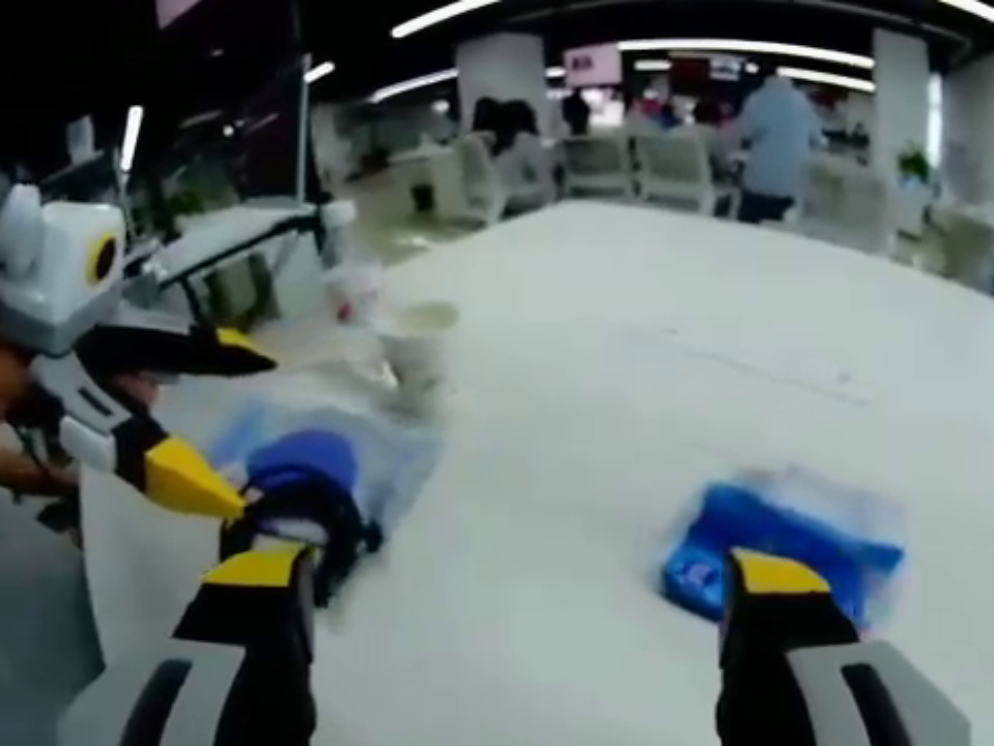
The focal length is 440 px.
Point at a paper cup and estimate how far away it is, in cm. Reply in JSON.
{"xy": [428, 346], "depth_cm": 33.0}
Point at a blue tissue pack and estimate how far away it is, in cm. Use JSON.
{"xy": [858, 561], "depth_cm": 16.4}
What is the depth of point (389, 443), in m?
0.33
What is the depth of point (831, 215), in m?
1.50
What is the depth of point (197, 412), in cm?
41.0
